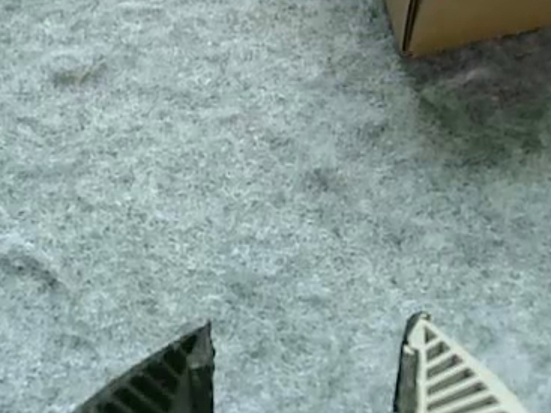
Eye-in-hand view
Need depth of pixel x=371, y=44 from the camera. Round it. Pixel x=371, y=44 lies at roughly 0.17 meters from the camera.
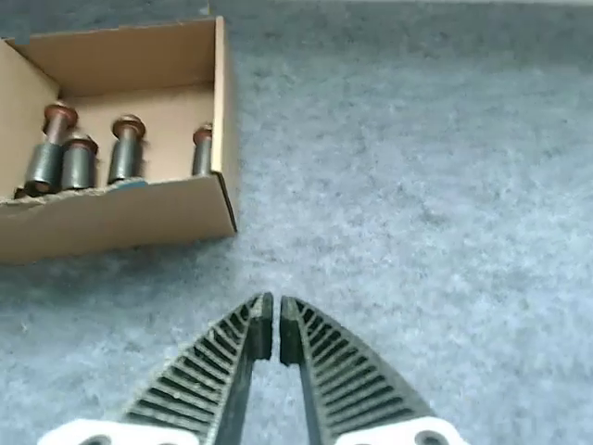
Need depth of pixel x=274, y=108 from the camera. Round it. Pixel x=274, y=108 lies at roughly 0.30 meters from the camera.
